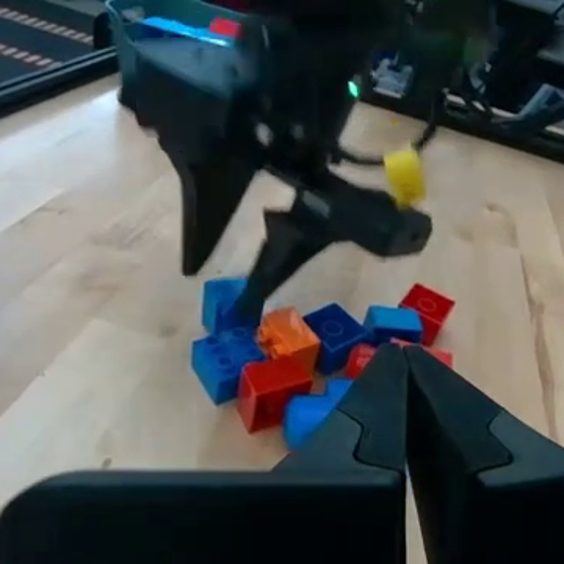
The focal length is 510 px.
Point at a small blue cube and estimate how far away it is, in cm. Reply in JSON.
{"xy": [390, 321], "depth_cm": 30.7}
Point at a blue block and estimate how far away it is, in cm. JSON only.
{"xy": [339, 331], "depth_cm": 30.3}
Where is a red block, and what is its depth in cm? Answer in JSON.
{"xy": [276, 378], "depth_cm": 25.5}
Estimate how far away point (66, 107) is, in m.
0.49
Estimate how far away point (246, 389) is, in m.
0.25
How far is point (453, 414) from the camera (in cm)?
7.2
